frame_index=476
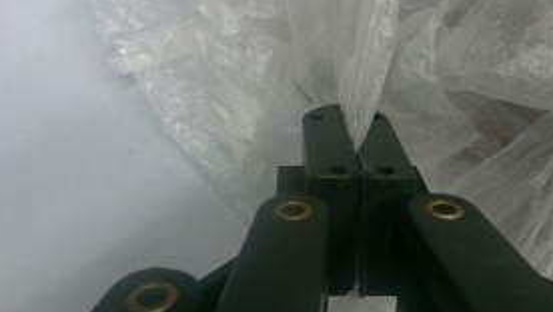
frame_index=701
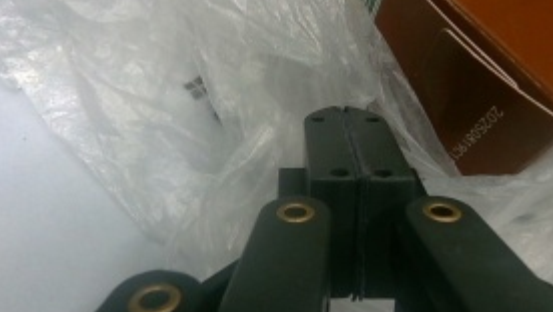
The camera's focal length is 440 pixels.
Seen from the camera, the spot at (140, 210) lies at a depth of 0.114 m.
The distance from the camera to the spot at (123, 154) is 0.119 m.
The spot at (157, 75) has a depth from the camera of 0.124 m.
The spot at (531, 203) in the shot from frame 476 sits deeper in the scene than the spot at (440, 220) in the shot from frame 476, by 0.028 m.
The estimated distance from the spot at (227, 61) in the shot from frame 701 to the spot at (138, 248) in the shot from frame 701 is 0.054 m.
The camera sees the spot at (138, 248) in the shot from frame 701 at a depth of 0.111 m.
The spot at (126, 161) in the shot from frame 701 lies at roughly 0.119 m from the camera.
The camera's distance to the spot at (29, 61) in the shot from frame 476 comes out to 0.116 m.
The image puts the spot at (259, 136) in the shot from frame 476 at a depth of 0.105 m.
